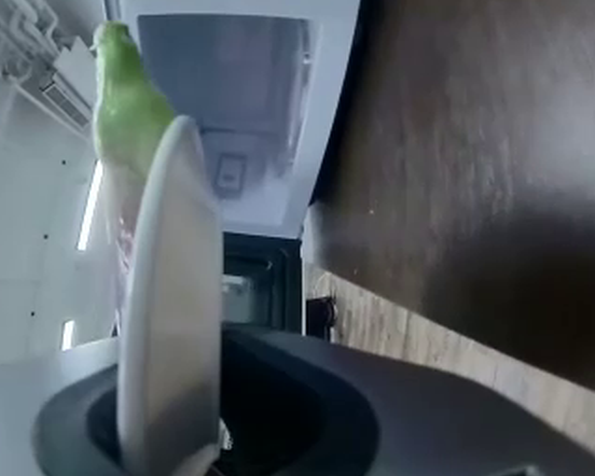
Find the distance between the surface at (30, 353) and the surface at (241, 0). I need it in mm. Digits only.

4542

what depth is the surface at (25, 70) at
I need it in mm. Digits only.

1525

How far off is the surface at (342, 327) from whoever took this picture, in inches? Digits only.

89.2

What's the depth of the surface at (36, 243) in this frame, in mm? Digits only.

2545

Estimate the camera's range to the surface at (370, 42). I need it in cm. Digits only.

22.6

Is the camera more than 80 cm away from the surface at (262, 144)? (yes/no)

no

